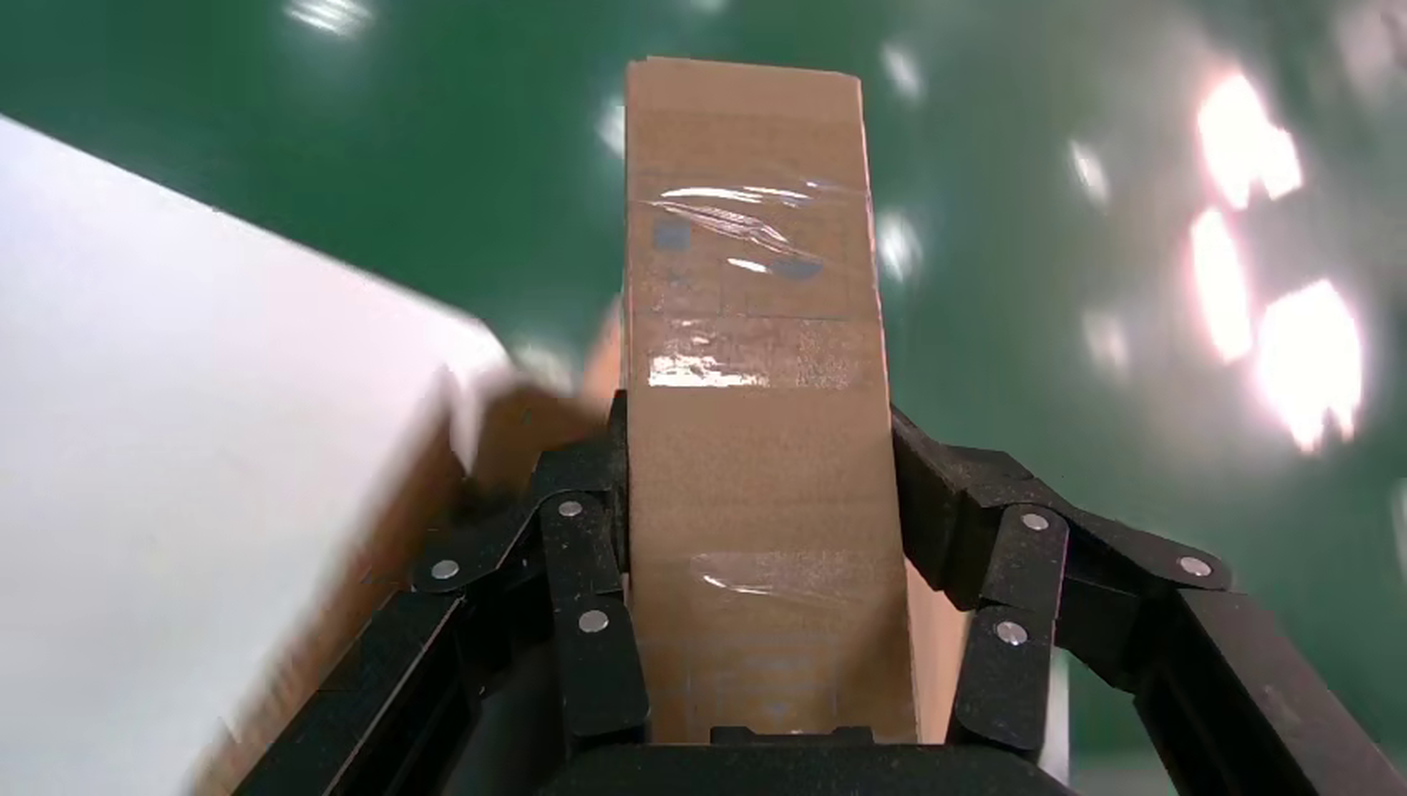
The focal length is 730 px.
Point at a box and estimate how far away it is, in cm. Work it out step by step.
Location: (769, 581)
Endpoints: (630, 410), (888, 392)
Span in pixels = sqrt((888 - 630)^2 + (410 - 392)^2) = 259 px
Real span: about 5.1 cm
Depth = focal length * real span / span in pixels = 730 * 5.1 / 259 = 14.4 cm
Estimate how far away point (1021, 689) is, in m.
0.080
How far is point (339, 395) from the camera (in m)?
0.507
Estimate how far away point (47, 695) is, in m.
0.403
